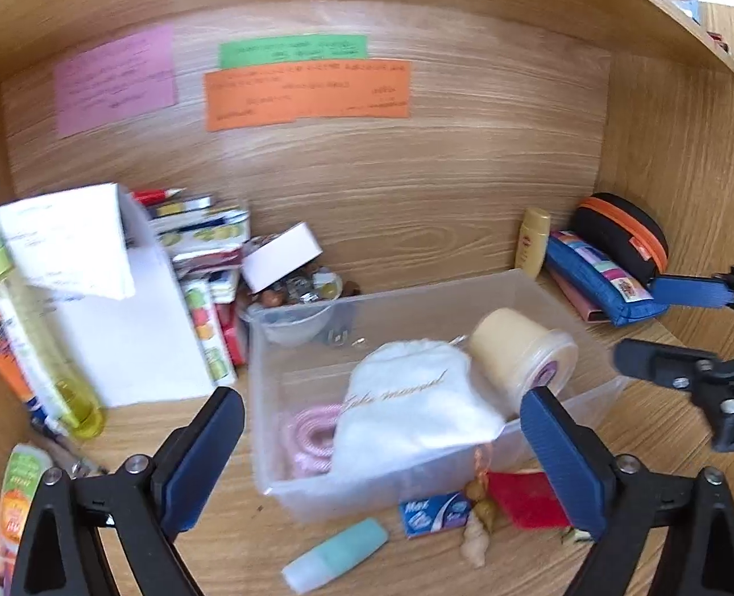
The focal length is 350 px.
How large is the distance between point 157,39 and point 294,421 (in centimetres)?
36.5

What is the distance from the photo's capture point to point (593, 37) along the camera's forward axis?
0.915ft

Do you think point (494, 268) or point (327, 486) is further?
point (494, 268)

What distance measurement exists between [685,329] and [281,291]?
502 mm

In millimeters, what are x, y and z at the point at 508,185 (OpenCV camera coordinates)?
(183, -147, 414)

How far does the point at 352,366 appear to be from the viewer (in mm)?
331

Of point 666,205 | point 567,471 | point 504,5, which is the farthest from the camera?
point 666,205

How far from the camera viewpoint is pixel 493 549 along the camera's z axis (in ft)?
0.586

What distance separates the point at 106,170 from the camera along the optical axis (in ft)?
0.889

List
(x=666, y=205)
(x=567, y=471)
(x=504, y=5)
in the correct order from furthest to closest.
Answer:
1. (x=666, y=205)
2. (x=504, y=5)
3. (x=567, y=471)

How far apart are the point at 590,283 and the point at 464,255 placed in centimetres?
17.1

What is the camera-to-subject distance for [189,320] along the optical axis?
256mm

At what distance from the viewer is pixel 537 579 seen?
15.3 centimetres

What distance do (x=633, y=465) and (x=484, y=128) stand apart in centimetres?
39.6

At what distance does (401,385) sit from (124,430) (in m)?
0.261

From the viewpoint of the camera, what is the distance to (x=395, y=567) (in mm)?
175

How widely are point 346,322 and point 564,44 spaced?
0.445 m

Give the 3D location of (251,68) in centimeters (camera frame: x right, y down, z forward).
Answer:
(-11.3, -21.7, 26.9)

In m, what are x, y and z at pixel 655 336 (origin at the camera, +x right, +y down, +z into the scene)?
(0.374, 0.051, 0.342)

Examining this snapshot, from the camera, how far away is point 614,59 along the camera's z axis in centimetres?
32.2

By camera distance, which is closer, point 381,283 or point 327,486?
point 327,486

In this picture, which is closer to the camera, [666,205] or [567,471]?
[567,471]

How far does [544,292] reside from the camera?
293 mm
